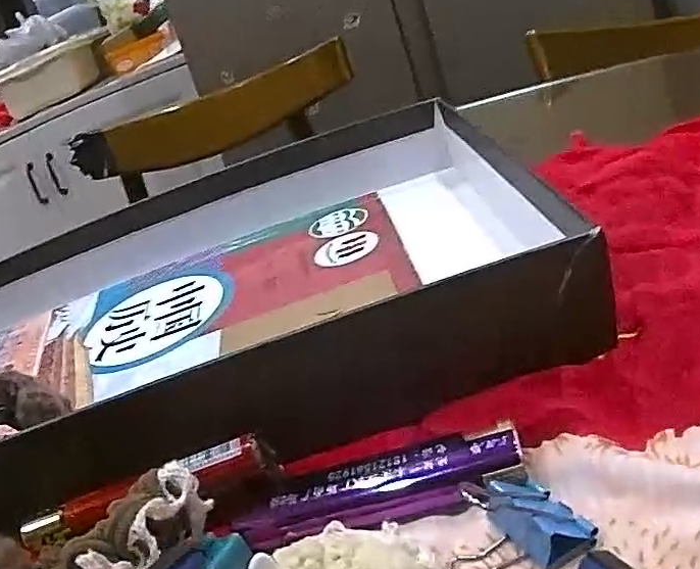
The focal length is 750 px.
> Determine whether pixel [129, 132] or pixel [393, 536] is closer to the camera.
Pixel [393, 536].
> Determine whether pixel [438, 428] or pixel [398, 41] is closer to the camera.
Pixel [438, 428].
> Determine whether pixel [234, 135] or pixel [519, 337] is closer to the camera.
Pixel [519, 337].
> Where along the depth axis is pixel [50, 203], counting from the camera?
1828 mm, roughly.
> What is the direct line distance between pixel [50, 203] and pixel [398, 41]?
That's roughly 975 mm.
